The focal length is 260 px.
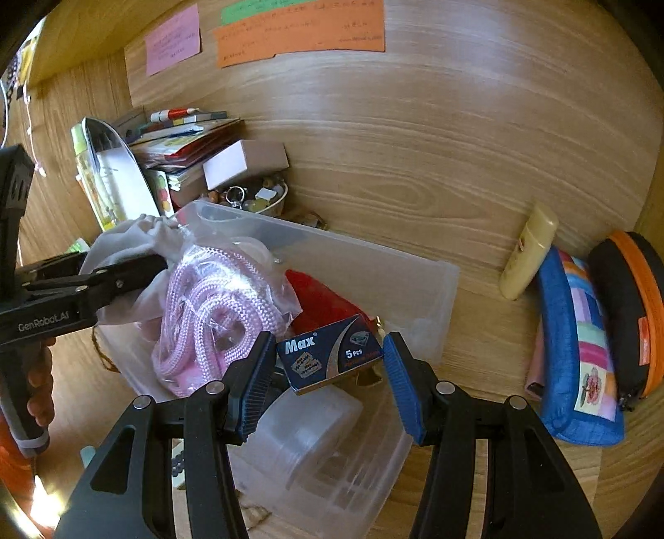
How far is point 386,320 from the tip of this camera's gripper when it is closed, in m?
0.091

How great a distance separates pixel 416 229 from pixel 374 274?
124mm

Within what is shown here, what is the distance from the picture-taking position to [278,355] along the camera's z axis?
115 mm

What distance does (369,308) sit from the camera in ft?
0.690

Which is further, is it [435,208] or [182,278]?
[435,208]

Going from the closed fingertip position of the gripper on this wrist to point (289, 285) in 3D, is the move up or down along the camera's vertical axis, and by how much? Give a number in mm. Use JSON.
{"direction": "up", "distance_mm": 31}

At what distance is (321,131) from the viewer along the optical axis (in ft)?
0.807

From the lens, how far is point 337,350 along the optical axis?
0.382 ft

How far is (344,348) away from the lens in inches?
4.61

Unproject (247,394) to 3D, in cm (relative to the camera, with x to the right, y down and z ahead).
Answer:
(-2.5, 3.8, 7.3)

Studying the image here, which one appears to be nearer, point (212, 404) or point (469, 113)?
point (212, 404)

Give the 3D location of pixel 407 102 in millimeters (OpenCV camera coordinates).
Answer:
(73, -160, 190)

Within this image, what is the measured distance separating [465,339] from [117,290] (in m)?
0.262

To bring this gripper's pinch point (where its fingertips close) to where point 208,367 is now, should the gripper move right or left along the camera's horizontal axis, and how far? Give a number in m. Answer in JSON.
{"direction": "left", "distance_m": 0.068}

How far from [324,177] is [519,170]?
8.40 inches

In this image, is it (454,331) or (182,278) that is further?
(454,331)

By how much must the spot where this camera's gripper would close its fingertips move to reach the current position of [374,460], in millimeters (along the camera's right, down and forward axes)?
(29, 82, 3)

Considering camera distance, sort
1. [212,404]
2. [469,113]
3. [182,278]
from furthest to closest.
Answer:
[469,113] > [182,278] > [212,404]

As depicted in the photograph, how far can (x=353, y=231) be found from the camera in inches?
12.15

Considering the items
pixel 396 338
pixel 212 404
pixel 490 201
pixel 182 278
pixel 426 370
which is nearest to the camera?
pixel 212 404

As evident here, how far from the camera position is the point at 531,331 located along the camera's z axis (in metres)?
0.192

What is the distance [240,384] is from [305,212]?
26.9 cm

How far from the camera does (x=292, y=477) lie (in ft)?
0.285

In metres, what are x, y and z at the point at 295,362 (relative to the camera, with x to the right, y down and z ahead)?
(-0.015, 0.039, 0.111)

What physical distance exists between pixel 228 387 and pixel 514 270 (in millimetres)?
257

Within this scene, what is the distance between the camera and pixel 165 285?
0.129 m

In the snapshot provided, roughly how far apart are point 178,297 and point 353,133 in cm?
22.0
